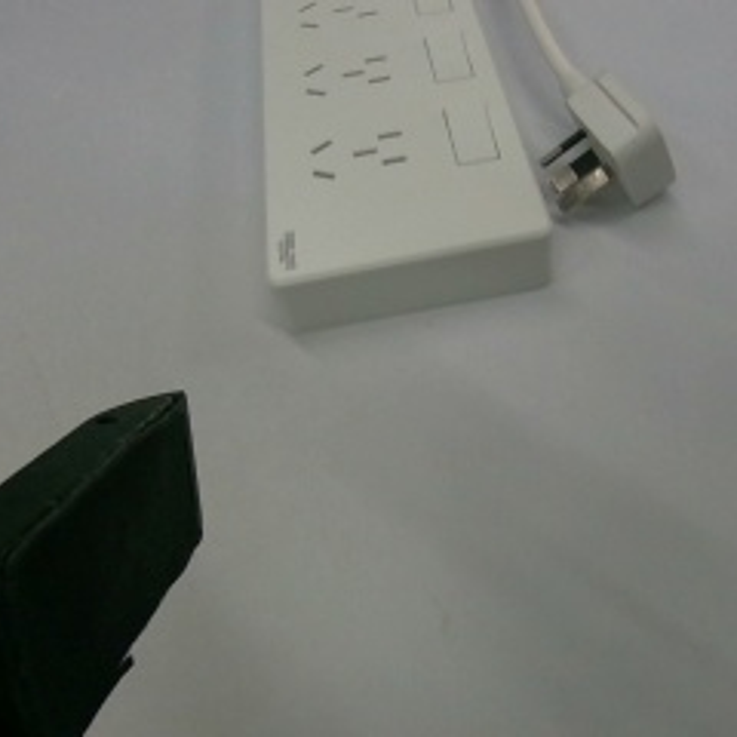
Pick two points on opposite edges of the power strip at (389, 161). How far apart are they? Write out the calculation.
True size ≈ 8.6 cm
Opposite edges: (265, 165), (526, 157)
Size in the image = √((526 − 265)² + (165 − 157)²) = 261 px
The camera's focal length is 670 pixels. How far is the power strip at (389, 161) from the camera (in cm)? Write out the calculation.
Depth = focal length × true size / size in the image = 670 × 8.6 / 261 = 22.1 cm
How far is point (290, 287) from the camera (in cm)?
19.6
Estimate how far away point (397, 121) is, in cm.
22.7
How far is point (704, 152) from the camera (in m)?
0.24
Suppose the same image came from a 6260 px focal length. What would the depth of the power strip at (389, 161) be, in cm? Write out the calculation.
Depth = focal length × true size / size in the image = 6260 × 8.6 / 261 = 206.3 cm
